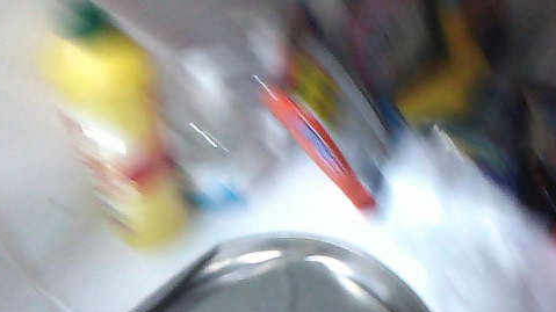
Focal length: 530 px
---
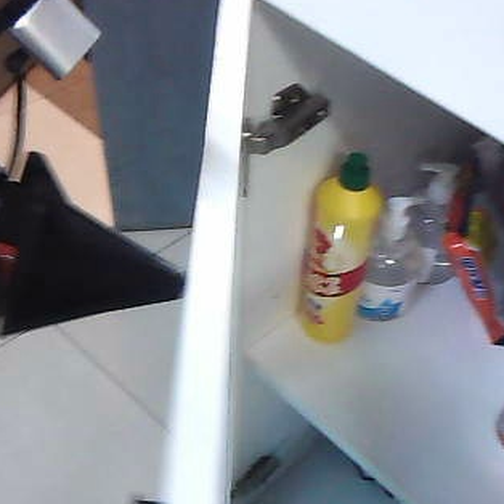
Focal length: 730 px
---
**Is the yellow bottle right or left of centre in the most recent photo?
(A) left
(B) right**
B

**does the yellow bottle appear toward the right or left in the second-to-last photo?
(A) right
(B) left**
B

